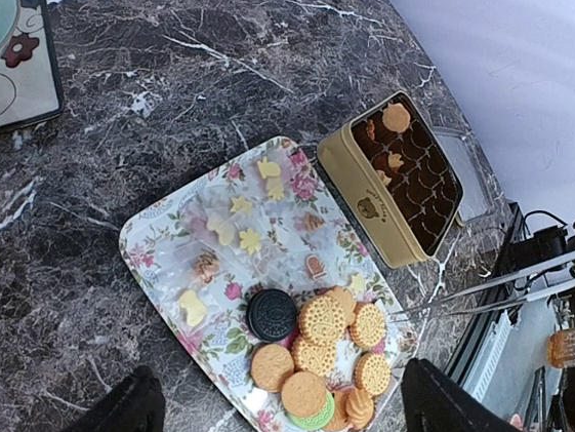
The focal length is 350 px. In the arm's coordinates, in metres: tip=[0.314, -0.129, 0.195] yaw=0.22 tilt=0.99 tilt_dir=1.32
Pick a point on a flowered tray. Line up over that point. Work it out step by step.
Flowered tray: at (162, 247)
Going straight down, the gripper lands at: (146, 356)
Error right in the picture ≈ 0.006 m
Error up in the picture ≈ 0.086 m
Picture right, in the arm's axes = (cos(yaw), sin(yaw)) = (cos(0.22), sin(0.22)) = (0.976, 0.218)
Picture up, in the arm's axes = (-sin(yaw), cos(yaw)) = (-0.218, 0.976)
Move = error right × picture right + error up × picture up = 0.006 × (0.976, 0.218) + 0.086 × (-0.218, 0.976) = (-0.013, 0.085) m
Target = tip + move = (0.314, -0.129) + (-0.013, 0.085) = (0.301, -0.044) m
Distance to move = √((-0.013)² + 0.085²) = 0.086 m
Lined up to begin with (within 0.02 m)? 0.086 ≥ 0.02, so no
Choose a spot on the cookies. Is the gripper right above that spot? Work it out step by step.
Cookies: at (322, 324)
Going straight down, the gripper lands at: (146, 356)
Error right in the picture ≈ 0.144 m
Error up in the picture ≈ 0.030 m
Picture right, in the arm's axes = (cos(yaw), sin(yaw)) = (cos(0.22), sin(0.22)) = (0.976, 0.218)
Picture up, in the arm's axes = (-sin(yaw), cos(yaw)) = (-0.218, 0.976)
Move = error right × picture right + error up × picture up = 0.144 × (0.976, 0.218) + 0.030 × (-0.218, 0.976) = (0.134, 0.061) m
Target = tip + move = (0.314, -0.129) + (0.134, 0.061) = (0.448, -0.068) m
Distance to move = √(0.134² + 0.061²) = 0.147 m
Lined up (within 0.02 m)? 0.147 ≥ 0.02, so no
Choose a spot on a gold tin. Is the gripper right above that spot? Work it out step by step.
Gold tin: at (361, 182)
Going straight down, the gripper lands at: (146, 356)
Error right in the picture ≈ 0.201 m
Error up in the picture ≈ 0.179 m
Picture right, in the arm's axes = (cos(yaw), sin(yaw)) = (cos(0.22), sin(0.22)) = (0.976, 0.218)
Picture up, in the arm's axes = (-sin(yaw), cos(yaw)) = (-0.218, 0.976)
Move = error right × picture right + error up × picture up = 0.201 × (0.976, 0.218) + 0.179 × (-0.218, 0.976) = (0.157, 0.219) m
Target = tip + move = (0.314, -0.129) + (0.157, 0.219) = (0.471, 0.090) m
Distance to move = √(0.157² + 0.219²) = 0.269 m
Lined up (within 0.02 m)? 0.269 ≥ 0.02, so no
